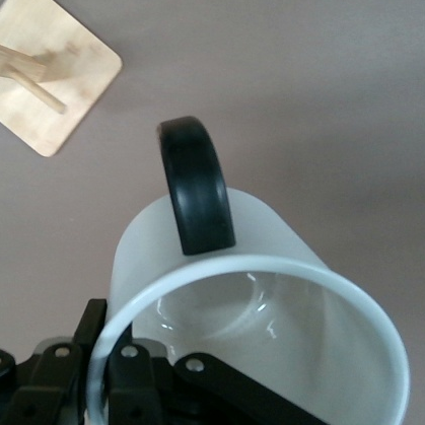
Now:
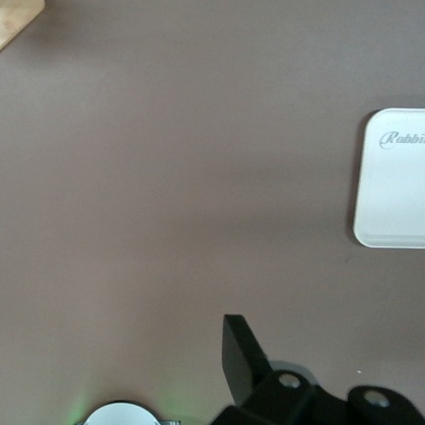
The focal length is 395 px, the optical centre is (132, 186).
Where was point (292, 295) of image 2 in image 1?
out of view
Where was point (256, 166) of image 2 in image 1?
[402, 210]
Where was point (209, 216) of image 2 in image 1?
[350, 276]
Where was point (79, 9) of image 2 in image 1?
[164, 62]
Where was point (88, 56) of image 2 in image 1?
[182, 114]
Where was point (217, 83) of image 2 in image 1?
[343, 120]
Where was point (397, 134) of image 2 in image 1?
out of view
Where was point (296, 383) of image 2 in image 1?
on the gripper
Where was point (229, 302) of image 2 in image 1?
hidden
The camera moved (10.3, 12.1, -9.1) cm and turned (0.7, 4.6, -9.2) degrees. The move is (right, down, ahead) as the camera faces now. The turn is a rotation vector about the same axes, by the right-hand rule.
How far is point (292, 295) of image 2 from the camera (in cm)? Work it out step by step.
Same point in image 1: out of view, so can't triangulate
Depth by eye ≈ 65.6 cm
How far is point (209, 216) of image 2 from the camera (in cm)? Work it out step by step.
Same point in image 1: (350, 276)
Lens distortion: small
Corrected for the turn = (350, 276) rotated by (-0.7, -4.6, 9.2) degrees = (294, 308)
Shift in y = 308 - 216 = 92 px
Pixels from centre = 308 - 186 = 122 px
Depth = (focal length · move down - pixels from centre · move ahead) / shift = (395 · 12.1 - 122 · (-9.1)) / 92 = (4779.5 - (-1110.2)) / 92 = 5889.7 / 92 = 64.0 cm
